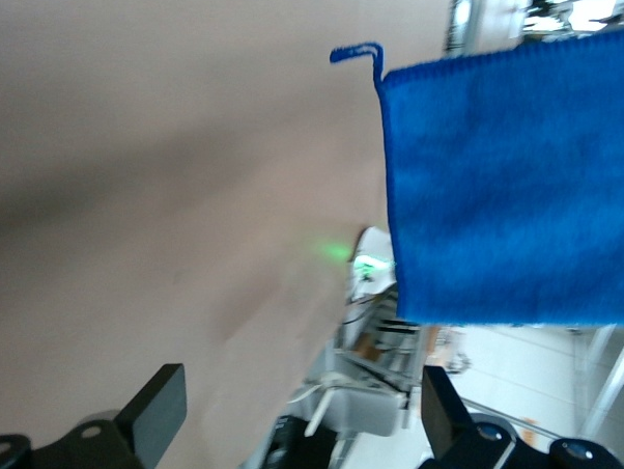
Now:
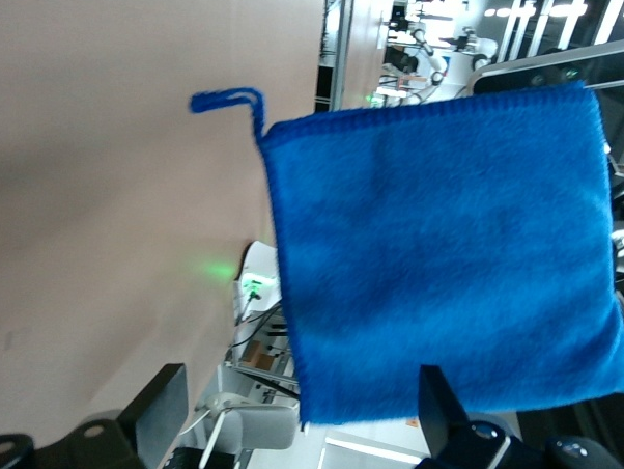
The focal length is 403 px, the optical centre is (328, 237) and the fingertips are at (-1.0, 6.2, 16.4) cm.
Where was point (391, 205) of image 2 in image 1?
[482, 136]
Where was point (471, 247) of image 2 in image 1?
[551, 171]
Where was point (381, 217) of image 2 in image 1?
[473, 146]
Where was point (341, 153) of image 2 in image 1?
[441, 94]
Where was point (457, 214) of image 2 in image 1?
[540, 141]
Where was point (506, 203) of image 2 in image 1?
[585, 130]
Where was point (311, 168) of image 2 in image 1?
[416, 107]
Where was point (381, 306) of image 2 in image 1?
[470, 221]
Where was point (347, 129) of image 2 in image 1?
[447, 74]
